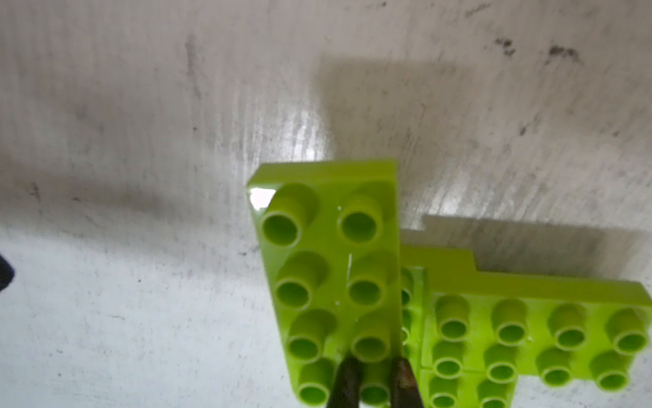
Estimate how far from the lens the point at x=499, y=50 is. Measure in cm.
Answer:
8.6 centimeters, roughly.
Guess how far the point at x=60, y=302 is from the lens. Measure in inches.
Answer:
Roughly 6.4 inches from the viewpoint.
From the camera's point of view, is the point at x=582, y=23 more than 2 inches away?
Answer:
yes
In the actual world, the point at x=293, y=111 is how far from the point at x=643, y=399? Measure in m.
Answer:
Roughly 0.177 meters in a straight line.
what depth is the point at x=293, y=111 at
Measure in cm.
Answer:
The depth is 10.5 centimeters.
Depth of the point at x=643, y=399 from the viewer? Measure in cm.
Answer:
About 13.9 centimeters.
